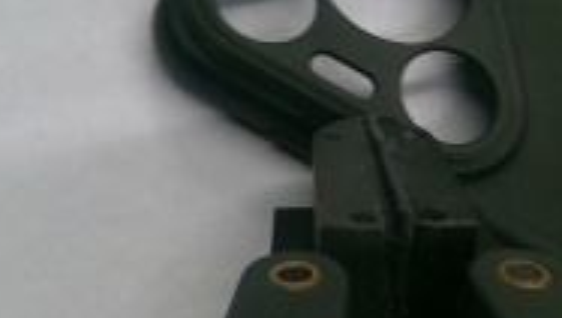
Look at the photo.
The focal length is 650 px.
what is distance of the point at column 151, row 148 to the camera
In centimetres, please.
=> 11.0 centimetres
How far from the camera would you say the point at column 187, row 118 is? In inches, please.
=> 4.4 inches
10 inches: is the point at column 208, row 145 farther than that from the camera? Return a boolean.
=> False
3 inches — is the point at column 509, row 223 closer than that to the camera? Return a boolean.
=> False
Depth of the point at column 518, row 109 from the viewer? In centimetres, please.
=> 11.6 centimetres
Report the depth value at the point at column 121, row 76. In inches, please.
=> 4.4 inches
